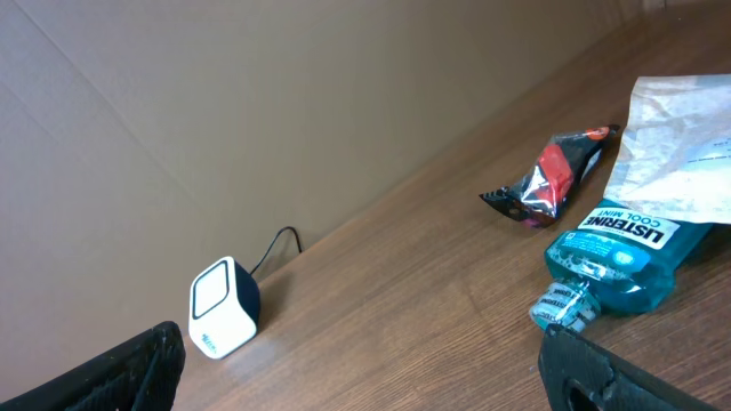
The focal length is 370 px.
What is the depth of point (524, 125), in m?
0.526
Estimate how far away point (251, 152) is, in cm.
59.5
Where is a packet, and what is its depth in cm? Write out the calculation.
Position in the image: (529, 201)
Edge pixels: (508, 216), (617, 126)
Apparent size = √((617 - 508)² + (216 - 126)²) = 141 px
True size ≈ 13.9 cm
Depth = focal length · true size / apparent size = 370 · 13.9 / 141 = 36.5 cm
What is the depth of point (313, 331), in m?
0.445
